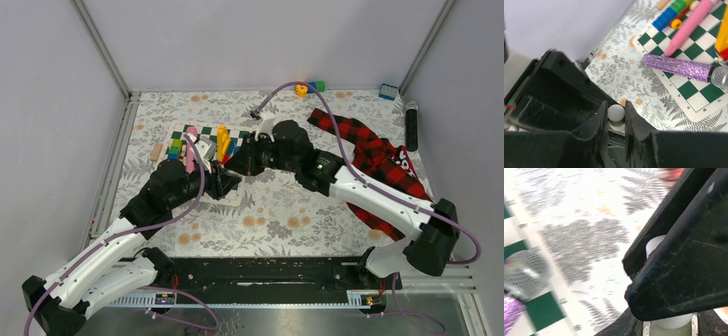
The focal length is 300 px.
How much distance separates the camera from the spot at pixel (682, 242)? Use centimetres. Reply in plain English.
Roughly 8.1 cm from the viewpoint.

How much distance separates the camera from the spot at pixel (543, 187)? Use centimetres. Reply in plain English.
Roughly 44.2 cm from the viewpoint.

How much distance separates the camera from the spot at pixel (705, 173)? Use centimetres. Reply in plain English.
Roughly 9.1 cm from the viewpoint.

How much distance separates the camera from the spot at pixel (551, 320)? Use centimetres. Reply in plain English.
Roughly 36.5 cm from the viewpoint.

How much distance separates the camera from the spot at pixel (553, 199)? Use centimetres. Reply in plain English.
Roughly 43.6 cm from the viewpoint.

